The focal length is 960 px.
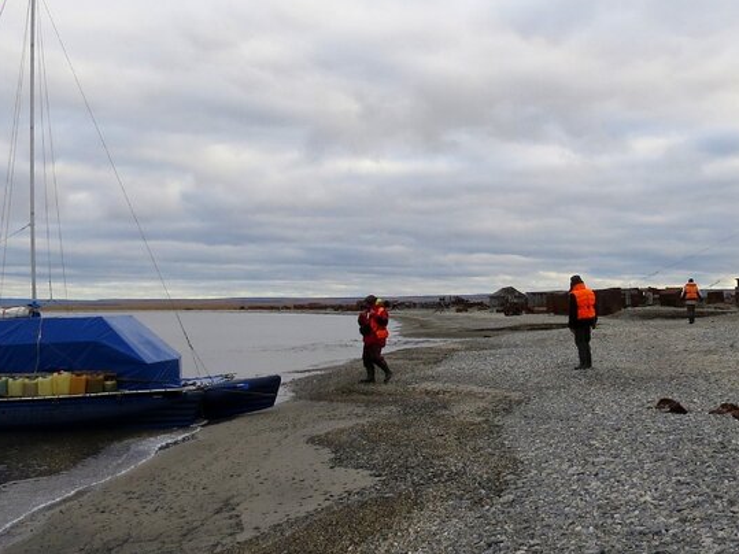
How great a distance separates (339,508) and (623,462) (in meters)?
3.49

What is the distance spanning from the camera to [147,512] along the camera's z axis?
46.1 ft

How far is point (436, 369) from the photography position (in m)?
30.8

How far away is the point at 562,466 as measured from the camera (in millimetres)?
11919

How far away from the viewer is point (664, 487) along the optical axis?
991 cm

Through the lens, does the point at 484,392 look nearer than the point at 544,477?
No

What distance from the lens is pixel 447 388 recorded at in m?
23.8

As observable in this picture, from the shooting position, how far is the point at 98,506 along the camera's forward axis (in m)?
15.0

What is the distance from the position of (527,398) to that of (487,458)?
21.9ft

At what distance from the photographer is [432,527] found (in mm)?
10061

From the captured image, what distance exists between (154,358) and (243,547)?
15482 millimetres

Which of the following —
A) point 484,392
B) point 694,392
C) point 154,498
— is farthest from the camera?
point 484,392

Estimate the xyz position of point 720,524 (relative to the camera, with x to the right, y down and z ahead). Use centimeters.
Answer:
(307, 216, 827)

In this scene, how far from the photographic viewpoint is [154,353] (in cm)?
2612

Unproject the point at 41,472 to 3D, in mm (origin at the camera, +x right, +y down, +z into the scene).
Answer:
(-6478, 3878, 19740)

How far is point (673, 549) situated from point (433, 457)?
6.71 metres

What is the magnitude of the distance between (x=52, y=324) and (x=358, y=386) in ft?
27.6

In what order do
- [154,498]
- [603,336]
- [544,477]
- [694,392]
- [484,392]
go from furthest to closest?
[603,336] → [484,392] → [694,392] → [154,498] → [544,477]

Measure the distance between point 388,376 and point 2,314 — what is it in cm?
1052

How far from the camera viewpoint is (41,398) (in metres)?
24.4

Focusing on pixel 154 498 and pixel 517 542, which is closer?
pixel 517 542

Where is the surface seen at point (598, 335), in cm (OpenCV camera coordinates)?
(991, 253, 4077)

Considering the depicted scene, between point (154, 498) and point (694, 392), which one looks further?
point (694, 392)
